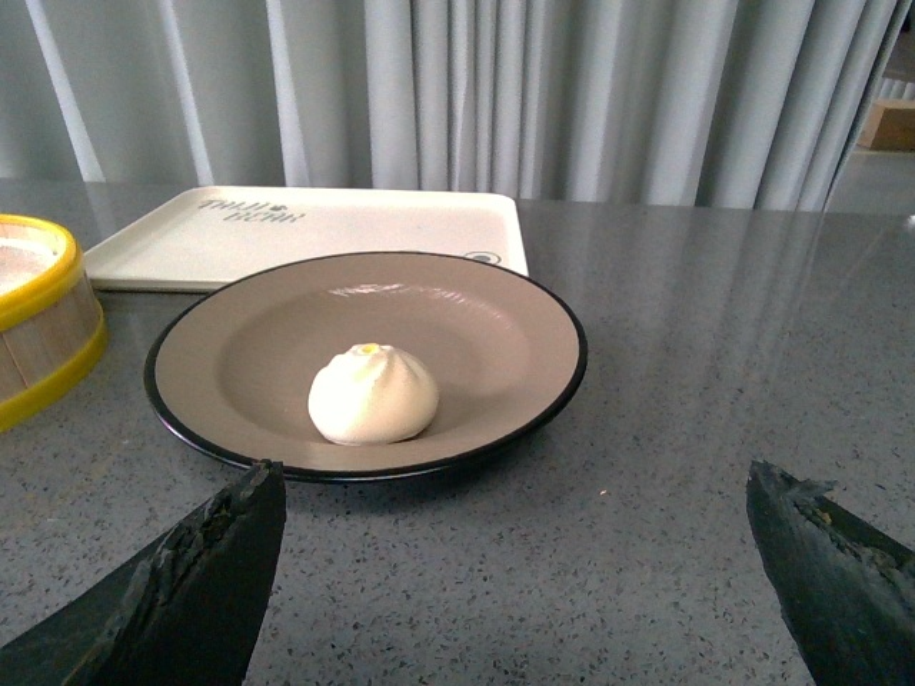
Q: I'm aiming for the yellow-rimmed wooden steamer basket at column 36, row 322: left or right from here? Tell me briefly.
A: Left, as far as I can tell.
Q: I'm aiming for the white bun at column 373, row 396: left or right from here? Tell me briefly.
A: Left, as far as I can tell.
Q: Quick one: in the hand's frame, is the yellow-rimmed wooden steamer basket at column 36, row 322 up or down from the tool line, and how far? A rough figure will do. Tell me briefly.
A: It's 7 cm down.
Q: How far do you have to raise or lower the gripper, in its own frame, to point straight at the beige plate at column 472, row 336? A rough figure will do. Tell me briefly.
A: It's 10 cm down.
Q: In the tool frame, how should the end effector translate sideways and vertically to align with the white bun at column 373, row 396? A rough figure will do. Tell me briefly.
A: Move the gripper 4 cm left and 7 cm down.
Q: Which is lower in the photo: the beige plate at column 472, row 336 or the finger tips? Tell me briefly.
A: The finger tips are lower in the photo.
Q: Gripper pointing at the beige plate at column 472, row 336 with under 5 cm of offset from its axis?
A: Nope.
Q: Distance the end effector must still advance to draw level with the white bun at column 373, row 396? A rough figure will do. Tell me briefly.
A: I'd say 12 cm.
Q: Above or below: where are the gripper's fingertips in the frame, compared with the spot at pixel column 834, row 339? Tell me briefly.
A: In the frame, the gripper's fingertips are below the spot at pixel column 834, row 339.
